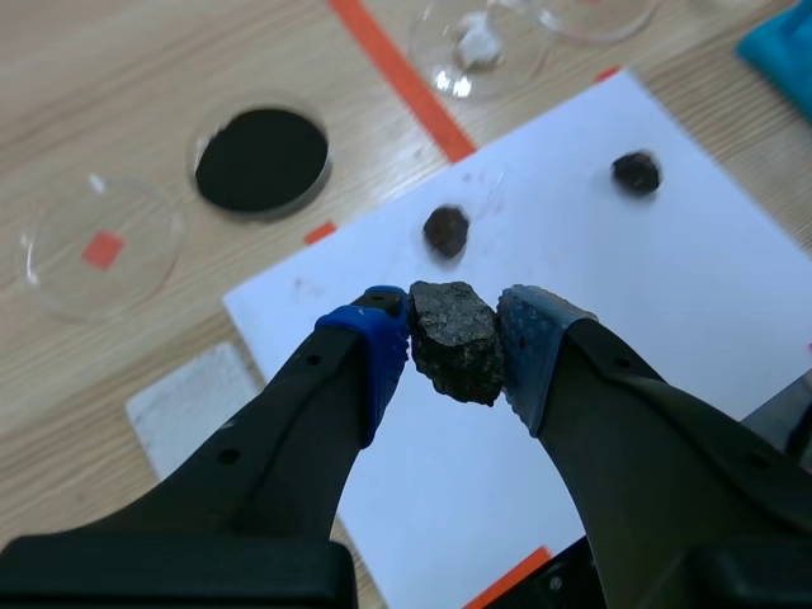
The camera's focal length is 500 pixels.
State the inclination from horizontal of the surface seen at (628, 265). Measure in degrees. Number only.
0
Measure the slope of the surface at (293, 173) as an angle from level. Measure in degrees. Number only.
3
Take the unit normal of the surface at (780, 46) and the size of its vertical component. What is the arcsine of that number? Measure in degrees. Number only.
84
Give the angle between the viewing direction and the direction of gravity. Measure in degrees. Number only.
19
